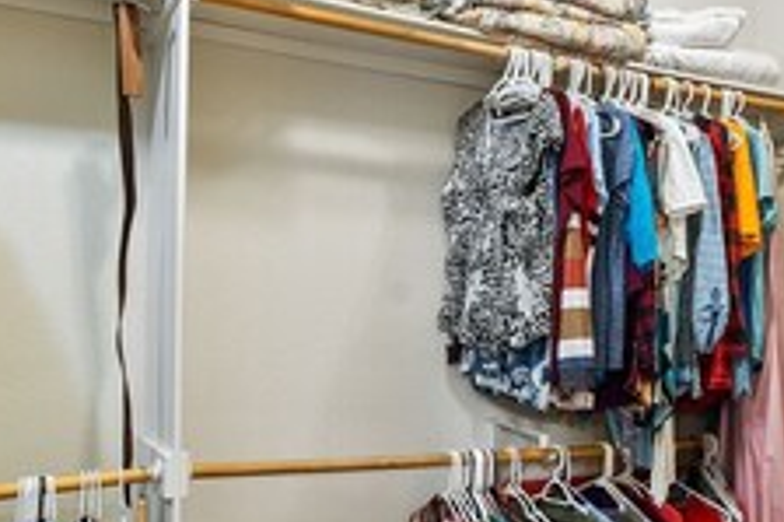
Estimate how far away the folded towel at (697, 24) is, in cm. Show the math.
Edge pixels: (647, 26), (743, 26)
Real size ≈ 25.2 cm
Apparent size = 743 − 647 = 96 px
Focal length ≈ 830 px
Depth = focal length × real size ÷ apparent size = 830 × 25.2 ÷ 96 = 217.9 cm
